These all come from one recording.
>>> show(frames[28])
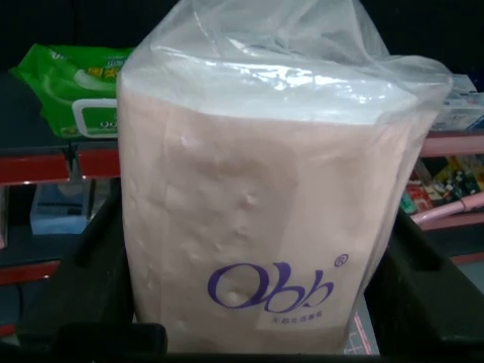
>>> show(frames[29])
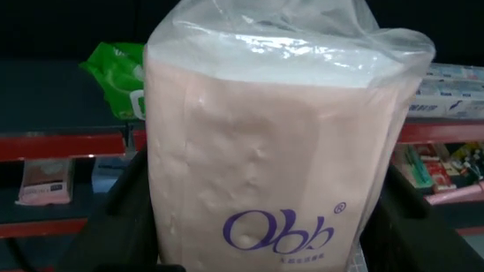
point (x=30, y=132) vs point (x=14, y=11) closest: Point (x=30, y=132).
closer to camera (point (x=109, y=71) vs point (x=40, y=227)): Point (x=109, y=71).
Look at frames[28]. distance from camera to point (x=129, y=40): 0.53 m.
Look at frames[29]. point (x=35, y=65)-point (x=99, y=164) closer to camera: Point (x=35, y=65).
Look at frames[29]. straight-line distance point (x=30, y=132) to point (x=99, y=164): 0.38 m.
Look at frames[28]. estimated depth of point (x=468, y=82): 0.56 m.
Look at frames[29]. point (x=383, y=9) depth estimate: 0.69 m.
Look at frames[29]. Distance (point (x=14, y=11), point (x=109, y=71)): 0.34 m.
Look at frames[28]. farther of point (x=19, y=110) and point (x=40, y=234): Point (x=40, y=234).
